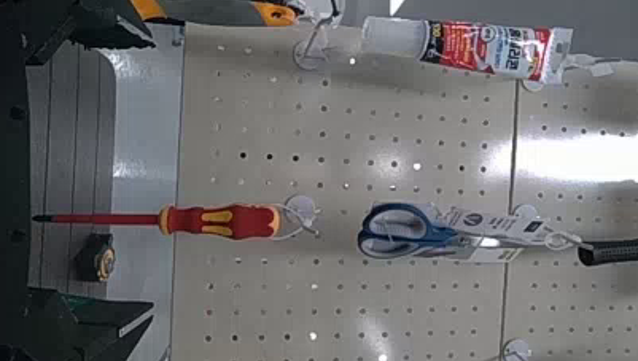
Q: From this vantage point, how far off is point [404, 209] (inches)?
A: Roughly 11.7 in from the viewpoint.
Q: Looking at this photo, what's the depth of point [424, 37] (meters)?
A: About 0.314 m from the camera.
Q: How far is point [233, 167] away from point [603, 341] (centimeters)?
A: Around 53.0 cm.
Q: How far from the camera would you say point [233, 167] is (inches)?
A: I'd estimate 14.9 in.
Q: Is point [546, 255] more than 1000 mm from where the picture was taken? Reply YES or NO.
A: NO
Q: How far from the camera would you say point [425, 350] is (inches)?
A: Its depth is about 16.4 in.
